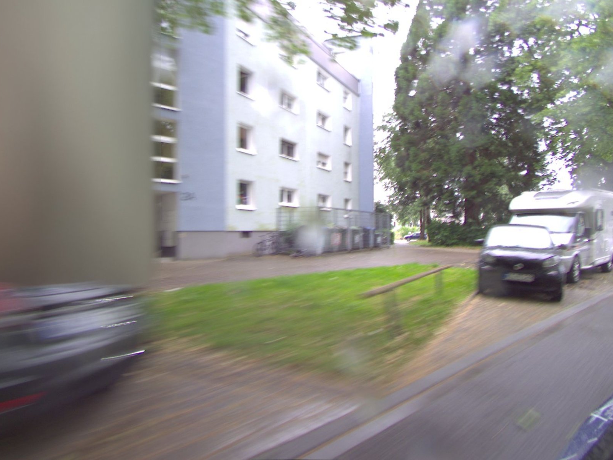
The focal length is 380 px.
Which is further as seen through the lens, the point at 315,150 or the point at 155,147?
the point at 315,150

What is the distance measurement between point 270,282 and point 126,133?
8427mm

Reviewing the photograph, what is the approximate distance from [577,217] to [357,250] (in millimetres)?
11193

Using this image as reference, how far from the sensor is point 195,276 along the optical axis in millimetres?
10664

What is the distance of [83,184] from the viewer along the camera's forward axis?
13.4 meters

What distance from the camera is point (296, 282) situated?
30.0 ft

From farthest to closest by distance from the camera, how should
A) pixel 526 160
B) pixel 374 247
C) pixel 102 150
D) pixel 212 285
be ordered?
pixel 526 160 > pixel 374 247 > pixel 102 150 > pixel 212 285

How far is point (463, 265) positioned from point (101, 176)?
1346 centimetres

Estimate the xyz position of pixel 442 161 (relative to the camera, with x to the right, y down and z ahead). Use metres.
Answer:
(9.24, -4.47, 26.06)

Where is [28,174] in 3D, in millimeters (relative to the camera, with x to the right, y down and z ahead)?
(-9489, -1804, 12710)

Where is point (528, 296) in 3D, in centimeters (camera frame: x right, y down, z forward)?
(468, 135, 817)

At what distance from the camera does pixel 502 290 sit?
8.32 metres

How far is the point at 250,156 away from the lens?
19.3m

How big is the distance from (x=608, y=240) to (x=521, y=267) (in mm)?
5608

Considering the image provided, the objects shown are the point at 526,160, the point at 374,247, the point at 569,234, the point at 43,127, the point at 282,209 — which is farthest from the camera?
the point at 526,160

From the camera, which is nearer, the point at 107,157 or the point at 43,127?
the point at 43,127

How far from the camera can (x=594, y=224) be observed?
1135 cm

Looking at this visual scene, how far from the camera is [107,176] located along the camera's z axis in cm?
1389

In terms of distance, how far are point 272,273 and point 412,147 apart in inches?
770

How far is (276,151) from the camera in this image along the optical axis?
21290 mm

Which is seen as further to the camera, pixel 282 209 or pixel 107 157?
pixel 282 209

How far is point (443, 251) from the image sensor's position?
21415 mm

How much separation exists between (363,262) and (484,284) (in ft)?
21.6
